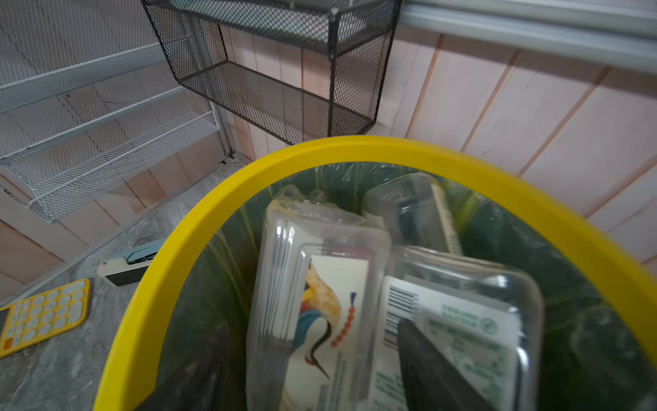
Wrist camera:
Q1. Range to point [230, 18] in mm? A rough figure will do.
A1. 240

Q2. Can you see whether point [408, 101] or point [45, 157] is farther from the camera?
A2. point [45, 157]

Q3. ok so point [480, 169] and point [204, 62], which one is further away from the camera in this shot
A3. point [204, 62]

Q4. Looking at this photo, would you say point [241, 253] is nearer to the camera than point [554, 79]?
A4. yes

